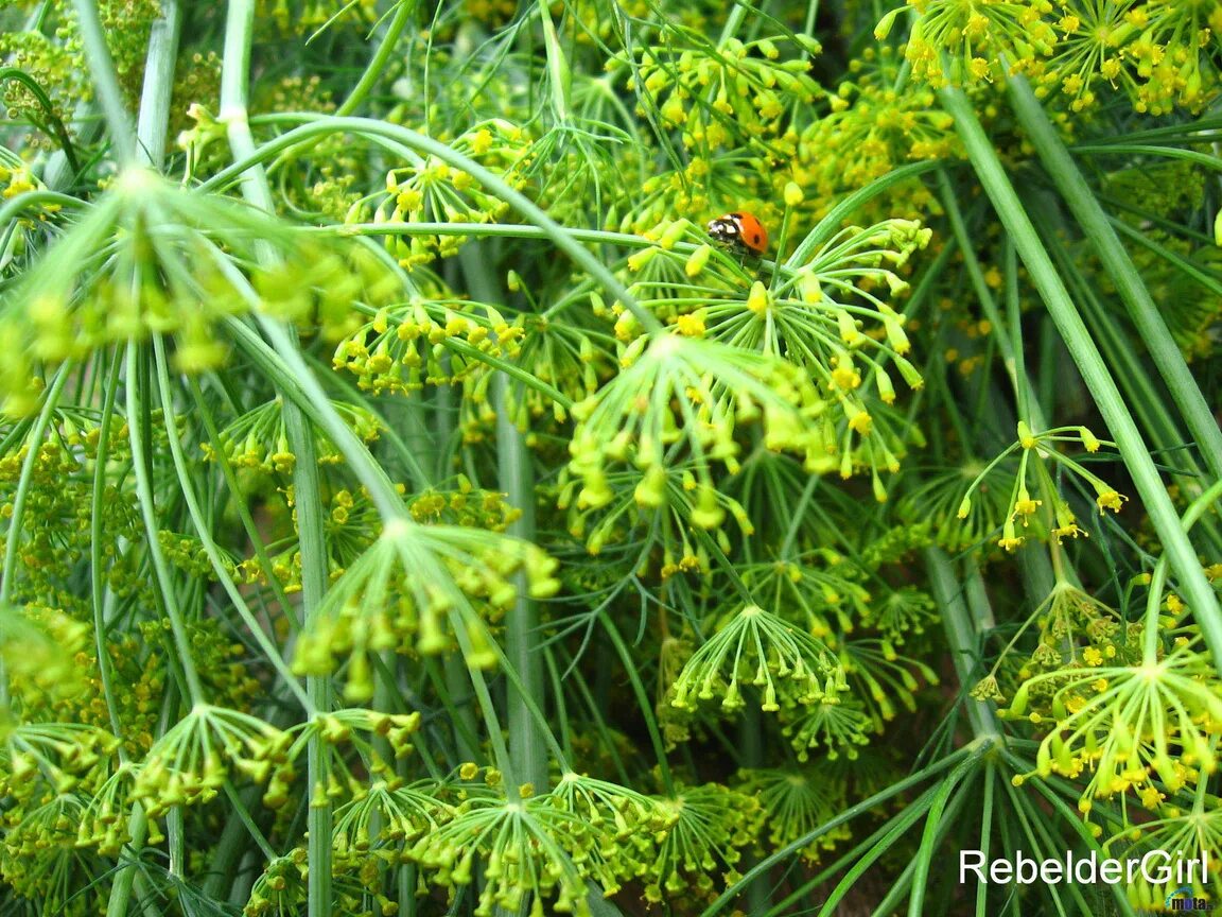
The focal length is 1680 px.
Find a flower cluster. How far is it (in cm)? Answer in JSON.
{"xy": [419, 598], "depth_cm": 16.5}
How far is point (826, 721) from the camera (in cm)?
23.1
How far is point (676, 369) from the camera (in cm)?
17.2
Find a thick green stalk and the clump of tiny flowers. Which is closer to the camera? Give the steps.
Thick green stalk: pixel (524, 528), depth ≈ 24.9 cm
Clump of tiny flowers: pixel (1045, 484), depth ≈ 20.9 cm
Depths: 20.9 < 24.9
Answer: clump of tiny flowers
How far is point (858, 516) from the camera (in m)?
0.263
